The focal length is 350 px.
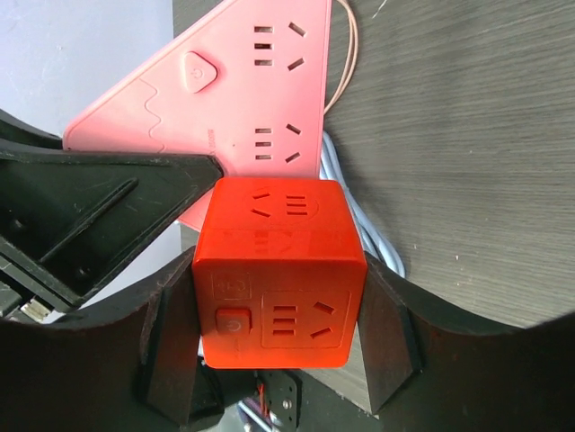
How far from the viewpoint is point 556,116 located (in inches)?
8.26

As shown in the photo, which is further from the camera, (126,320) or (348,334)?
(348,334)

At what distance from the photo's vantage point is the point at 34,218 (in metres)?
0.138

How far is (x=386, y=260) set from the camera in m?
0.283

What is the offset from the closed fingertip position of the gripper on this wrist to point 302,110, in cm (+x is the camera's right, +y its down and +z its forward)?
(0.9, -6.5, 0.9)

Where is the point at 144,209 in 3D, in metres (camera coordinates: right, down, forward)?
(-0.063, -0.003, 0.153)

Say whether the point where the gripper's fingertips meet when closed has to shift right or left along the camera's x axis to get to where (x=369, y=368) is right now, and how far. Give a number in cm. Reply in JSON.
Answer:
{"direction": "right", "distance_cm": 3.1}

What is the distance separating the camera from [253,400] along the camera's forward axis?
48.6cm

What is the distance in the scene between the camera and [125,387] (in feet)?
0.237

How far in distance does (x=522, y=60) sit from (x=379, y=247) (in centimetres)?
15.7

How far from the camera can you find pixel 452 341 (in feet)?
0.196

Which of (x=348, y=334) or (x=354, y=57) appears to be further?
(x=354, y=57)

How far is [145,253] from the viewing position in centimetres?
68.2

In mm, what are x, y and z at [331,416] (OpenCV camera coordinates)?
(47, 219, 381)

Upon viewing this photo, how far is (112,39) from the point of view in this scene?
1.926 feet

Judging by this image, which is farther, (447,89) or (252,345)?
(447,89)

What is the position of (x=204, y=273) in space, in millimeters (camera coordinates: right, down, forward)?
(-27, 19, 114)

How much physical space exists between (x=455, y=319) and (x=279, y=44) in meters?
0.123

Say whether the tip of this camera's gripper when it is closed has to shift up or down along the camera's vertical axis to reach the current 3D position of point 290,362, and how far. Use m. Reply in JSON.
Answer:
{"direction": "down", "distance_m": 0.039}

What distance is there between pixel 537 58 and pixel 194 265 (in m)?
0.238

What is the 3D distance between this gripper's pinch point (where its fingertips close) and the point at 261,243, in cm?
3.3

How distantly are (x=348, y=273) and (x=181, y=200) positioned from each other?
8.4 centimetres

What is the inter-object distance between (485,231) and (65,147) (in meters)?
0.256

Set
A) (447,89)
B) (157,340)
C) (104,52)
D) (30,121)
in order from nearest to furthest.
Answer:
(157,340) < (447,89) < (30,121) < (104,52)

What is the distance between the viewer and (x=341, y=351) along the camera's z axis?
13.4 centimetres

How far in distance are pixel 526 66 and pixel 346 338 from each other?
209mm

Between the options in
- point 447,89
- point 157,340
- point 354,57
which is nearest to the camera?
point 157,340
